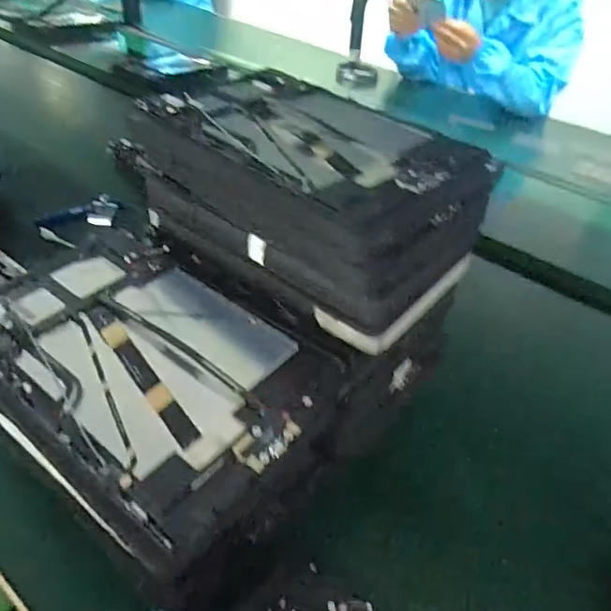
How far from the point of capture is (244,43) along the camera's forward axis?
64.40 inches

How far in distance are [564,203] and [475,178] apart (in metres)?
1.08

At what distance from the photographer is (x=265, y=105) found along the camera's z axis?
444 mm

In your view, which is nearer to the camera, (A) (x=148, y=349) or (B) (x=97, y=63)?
(A) (x=148, y=349)

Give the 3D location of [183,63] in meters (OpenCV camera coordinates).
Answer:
(-0.308, -0.609, 1.350)

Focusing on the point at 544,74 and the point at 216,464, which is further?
the point at 544,74

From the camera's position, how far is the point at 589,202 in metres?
1.28

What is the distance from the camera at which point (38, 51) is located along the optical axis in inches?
55.61

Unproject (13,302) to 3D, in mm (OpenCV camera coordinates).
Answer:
(-208, -2, 382)

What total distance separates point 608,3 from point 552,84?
1.00 m

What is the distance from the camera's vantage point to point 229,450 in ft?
0.98

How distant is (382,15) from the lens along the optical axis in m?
1.31

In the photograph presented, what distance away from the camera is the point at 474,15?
135.2 centimetres

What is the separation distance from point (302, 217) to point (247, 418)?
129 millimetres

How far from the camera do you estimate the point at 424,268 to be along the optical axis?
384 millimetres

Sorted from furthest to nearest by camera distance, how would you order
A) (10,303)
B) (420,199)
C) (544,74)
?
1. (544,74)
2. (10,303)
3. (420,199)

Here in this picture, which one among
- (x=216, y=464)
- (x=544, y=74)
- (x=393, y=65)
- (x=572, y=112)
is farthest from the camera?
(x=572, y=112)

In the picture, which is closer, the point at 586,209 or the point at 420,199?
the point at 420,199

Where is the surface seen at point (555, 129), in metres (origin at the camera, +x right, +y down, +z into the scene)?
(0.626, -0.440, 1.346)

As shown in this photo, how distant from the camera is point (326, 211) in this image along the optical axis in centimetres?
32.8

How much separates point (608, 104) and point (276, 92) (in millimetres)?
2027

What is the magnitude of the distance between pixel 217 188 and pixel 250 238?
44mm

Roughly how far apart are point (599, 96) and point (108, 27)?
1.75 metres
